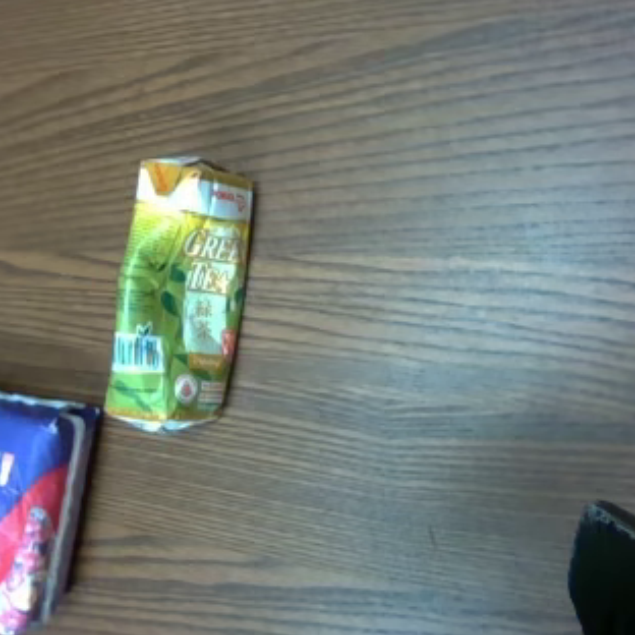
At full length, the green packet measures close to 134 mm.
